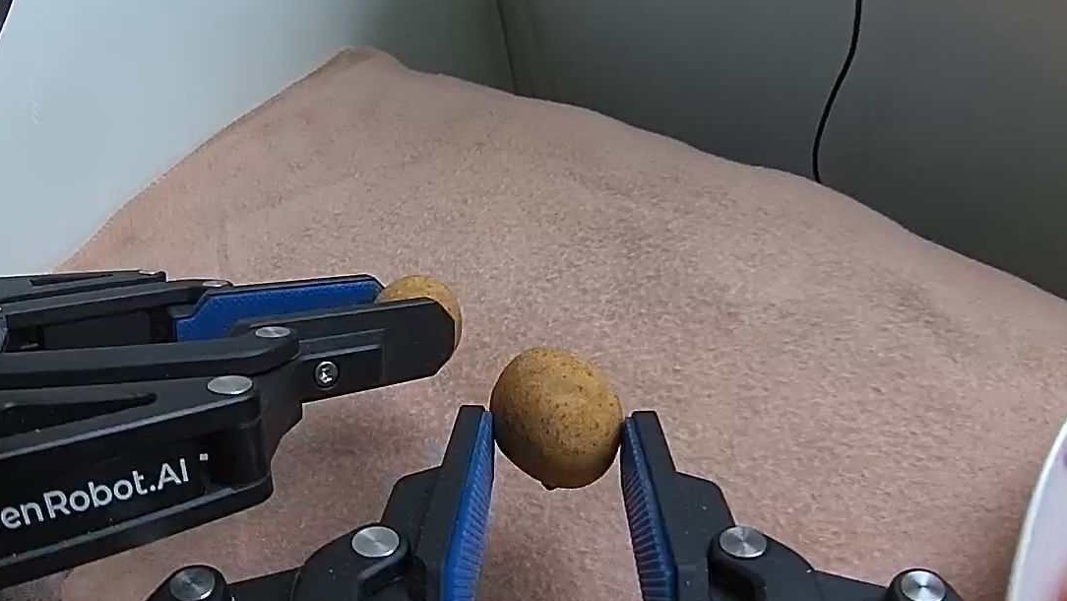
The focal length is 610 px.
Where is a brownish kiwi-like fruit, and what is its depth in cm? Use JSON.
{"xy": [554, 405], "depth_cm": 11.5}
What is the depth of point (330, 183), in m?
0.258
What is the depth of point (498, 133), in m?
0.262
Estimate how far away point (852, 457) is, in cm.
14.3
